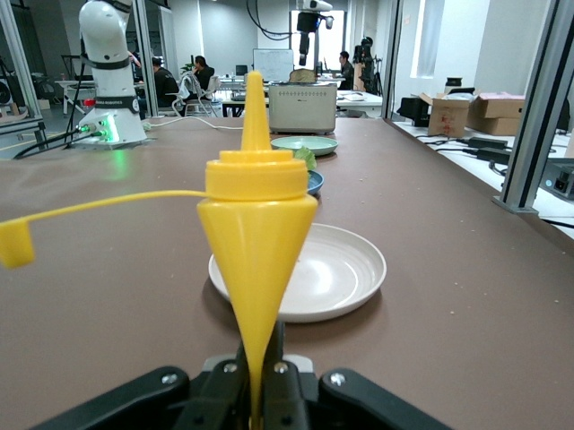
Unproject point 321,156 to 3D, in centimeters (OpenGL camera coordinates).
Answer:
(9.0, 16.8, -97.2)

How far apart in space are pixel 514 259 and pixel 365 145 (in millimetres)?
735

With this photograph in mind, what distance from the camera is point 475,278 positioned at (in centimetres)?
40.7

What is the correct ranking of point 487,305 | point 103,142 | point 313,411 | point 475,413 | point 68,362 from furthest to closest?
point 103,142 > point 487,305 > point 68,362 > point 475,413 > point 313,411

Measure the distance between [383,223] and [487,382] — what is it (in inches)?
12.09

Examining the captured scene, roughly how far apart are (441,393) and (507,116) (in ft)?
4.528

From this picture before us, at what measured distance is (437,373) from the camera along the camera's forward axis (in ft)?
0.911

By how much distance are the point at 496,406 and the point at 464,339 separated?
70mm

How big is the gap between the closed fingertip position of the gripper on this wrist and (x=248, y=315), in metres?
0.053

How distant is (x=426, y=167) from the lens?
0.869 m

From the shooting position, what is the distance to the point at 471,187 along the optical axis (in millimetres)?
725

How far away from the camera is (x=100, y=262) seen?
0.434 metres

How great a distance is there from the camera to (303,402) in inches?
3.66

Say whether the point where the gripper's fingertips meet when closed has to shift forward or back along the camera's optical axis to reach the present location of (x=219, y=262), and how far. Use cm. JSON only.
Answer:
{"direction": "back", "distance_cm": 4.2}

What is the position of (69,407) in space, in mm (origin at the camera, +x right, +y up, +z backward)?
(-158, -137, -247)

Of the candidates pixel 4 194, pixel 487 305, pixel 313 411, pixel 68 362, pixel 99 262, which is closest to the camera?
pixel 313 411

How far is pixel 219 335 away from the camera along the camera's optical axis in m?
0.316

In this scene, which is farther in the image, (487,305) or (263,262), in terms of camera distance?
(487,305)

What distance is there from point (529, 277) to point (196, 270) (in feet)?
1.305

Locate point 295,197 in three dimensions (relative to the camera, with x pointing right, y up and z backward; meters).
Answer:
(0.002, 0.007, -0.119)

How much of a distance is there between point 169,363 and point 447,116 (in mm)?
1324

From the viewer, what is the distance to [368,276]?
0.386m

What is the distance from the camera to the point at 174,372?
0.372ft

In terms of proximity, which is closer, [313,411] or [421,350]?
[313,411]

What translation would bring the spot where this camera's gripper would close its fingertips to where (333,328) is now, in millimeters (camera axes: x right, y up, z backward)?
(52, -45, -162)

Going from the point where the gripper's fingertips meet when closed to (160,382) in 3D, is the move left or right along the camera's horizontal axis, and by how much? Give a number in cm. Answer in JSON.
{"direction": "left", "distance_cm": 2.9}

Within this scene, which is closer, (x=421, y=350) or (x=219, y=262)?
(x=219, y=262)
